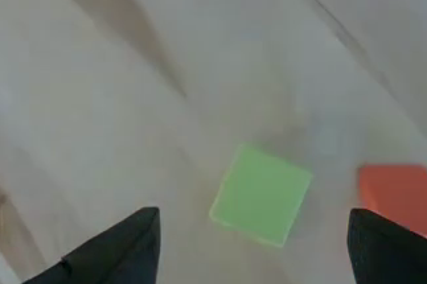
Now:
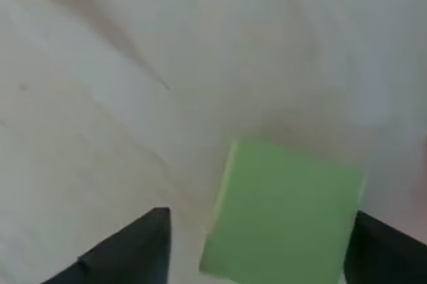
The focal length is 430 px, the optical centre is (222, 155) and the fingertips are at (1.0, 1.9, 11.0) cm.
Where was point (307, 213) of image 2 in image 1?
[276, 192]
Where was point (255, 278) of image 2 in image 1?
[242, 225]
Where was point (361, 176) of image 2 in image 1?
[308, 175]
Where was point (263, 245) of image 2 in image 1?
[249, 207]
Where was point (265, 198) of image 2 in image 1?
[253, 181]
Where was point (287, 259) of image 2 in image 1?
[261, 216]
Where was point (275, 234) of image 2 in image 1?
[256, 202]
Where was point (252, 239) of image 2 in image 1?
[243, 203]
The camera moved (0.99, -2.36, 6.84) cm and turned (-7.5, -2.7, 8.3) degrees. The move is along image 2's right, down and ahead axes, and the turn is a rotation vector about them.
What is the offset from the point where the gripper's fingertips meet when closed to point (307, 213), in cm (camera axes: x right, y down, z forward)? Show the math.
Match in image 1: (276, 192)
Lens distortion: small
With the camera's turn undone = (276, 192) rotated by (7.5, 2.7, -8.3) degrees = (297, 126)
Shift in y = 126 - 213 = -87 px
Pixels from centre = 126 - 155 = -29 px
Depth = (focal length * move down - pixels from centre * move ahead) / shift = (430 * (-2.36) - (-29) * 6.84) / (-87) = (-1014.8 - (-198.36)) / (-87) = -816.44 / (-87) = 9.4 cm
Right of the camera = (x - centre x) * depth / focal length = (307 - 222) * 9.4 / 430 = 1.9 cm
Down from the camera = (y - centre y) * depth / focal length = (213 - 155) * 9.4 / 430 = 1.3 cm
From the fingertips = (right, down, depth) - fingertips = (1.9, 1.3, 9.4) - (1.0, 1.9, 11.0) = (0.9, -0.6, -1.6) cm
Would the fingertips close on that exact spot? maybe
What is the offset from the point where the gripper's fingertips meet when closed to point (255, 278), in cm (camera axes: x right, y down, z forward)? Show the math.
Match in image 1: (242, 225)
Lens distortion: small
With the camera's turn undone = (242, 225) rotated by (7.5, 2.7, -8.3) degrees = (268, 163)
Shift in y = 163 - 278 = -115 px
Pixels from centre = 163 - 155 = 8 px
Depth = (focal length * move down - pixels from centre * move ahead) / shift = (430 * (-2.36) - 8 * 6.84) / (-115) = (-1014.8 - 54.72) / (-115) = -1069.52 / (-115) = 9.3 cm
Right of the camera = (x - centre x) * depth / focal length = (255 - 222) * 9.3 / 430 = 0.7 cm
Down from the camera = (y - centre y) * depth / focal length = (278 - 155) * 9.3 / 430 = 2.7 cm
From the fingertips = (right, down, depth) - fingertips = (0.7, 2.7, 9.3) - (1.0, 1.9, 11.0) = (-0.3, 0.8, -1.7) cm
Would the fingertips close on that exact spot? yes
